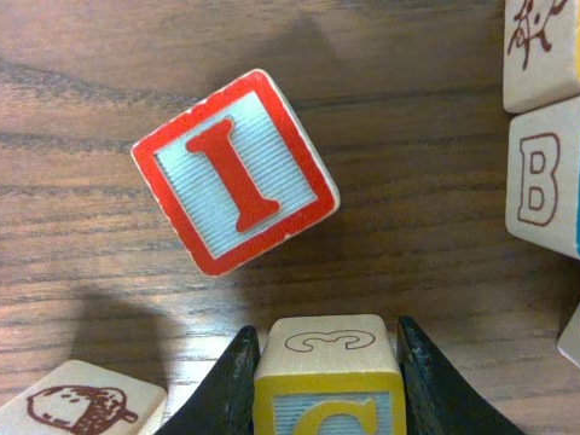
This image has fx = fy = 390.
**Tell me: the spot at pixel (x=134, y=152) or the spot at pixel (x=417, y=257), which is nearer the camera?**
The spot at pixel (x=134, y=152) is in front.

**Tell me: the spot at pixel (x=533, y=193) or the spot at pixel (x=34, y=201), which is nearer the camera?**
The spot at pixel (x=533, y=193) is in front.

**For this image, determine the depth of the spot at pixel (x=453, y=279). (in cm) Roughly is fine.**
Its depth is about 10 centimetres.

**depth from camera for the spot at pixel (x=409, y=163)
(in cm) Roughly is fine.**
I'd say 10 centimetres.

